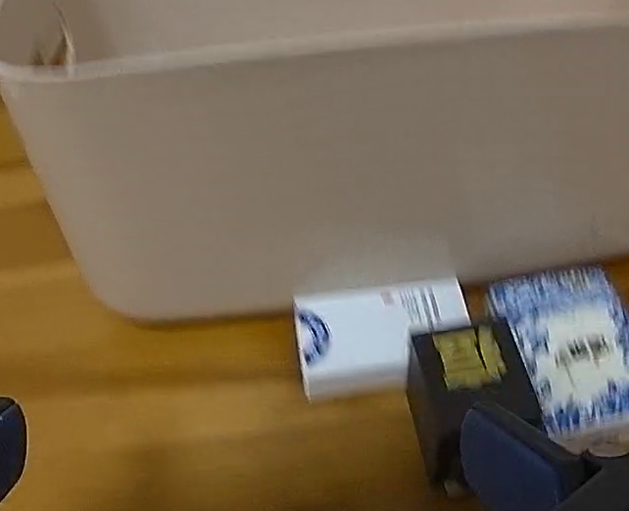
How far off is the surface at (301, 409) from whoever took this picture? Roughly is fine. ~24 cm
please estimate depth for the surface at (481, 241)
Roughly is fine. ~24 cm
the depth at the surface at (32, 184)? Roughly is fine. ~34 cm
Order the surface at (556, 0) and the surface at (572, 71) by distance to the camera: which is closest? the surface at (572, 71)
how far away is the surface at (94, 144) from the camera in this shot
Roughly is fine. ~20 cm
Find the depth of the surface at (317, 163). Roughly is fine. ~21 cm
What distance is there between the surface at (556, 0) and the surface at (301, 409)? Roughly is fine. ~28 cm
